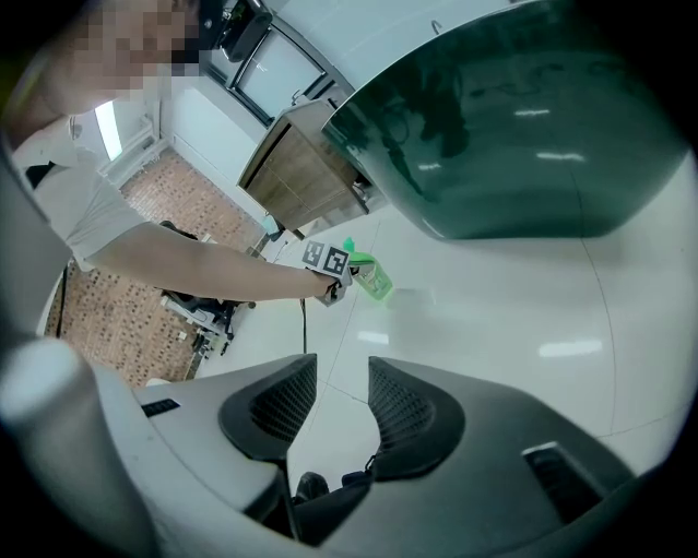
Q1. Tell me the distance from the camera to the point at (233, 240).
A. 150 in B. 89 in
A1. B

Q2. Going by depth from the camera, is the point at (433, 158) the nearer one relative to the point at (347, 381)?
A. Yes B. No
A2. A

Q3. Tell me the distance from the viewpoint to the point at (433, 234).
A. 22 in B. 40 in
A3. A

